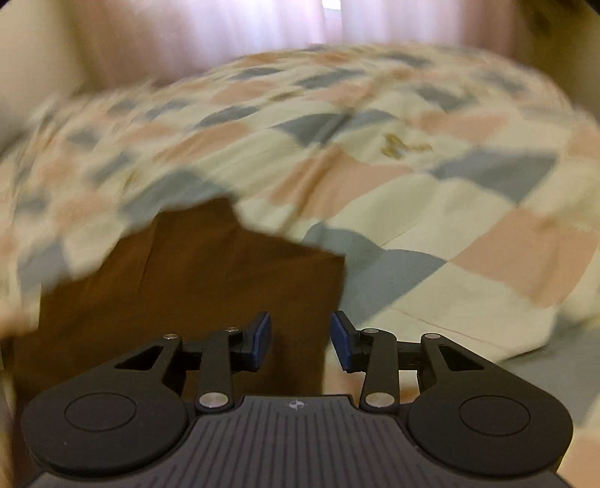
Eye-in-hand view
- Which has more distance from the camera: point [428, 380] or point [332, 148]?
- Point [332, 148] is the more distant one.
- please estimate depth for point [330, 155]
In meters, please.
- About 0.260 m.
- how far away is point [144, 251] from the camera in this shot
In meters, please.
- That's 0.173 m.
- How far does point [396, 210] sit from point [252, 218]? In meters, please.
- approx 0.117 m
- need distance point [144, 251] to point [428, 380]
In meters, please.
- Approximately 0.182 m.
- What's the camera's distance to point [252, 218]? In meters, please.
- Roughly 0.208 m from the viewpoint.
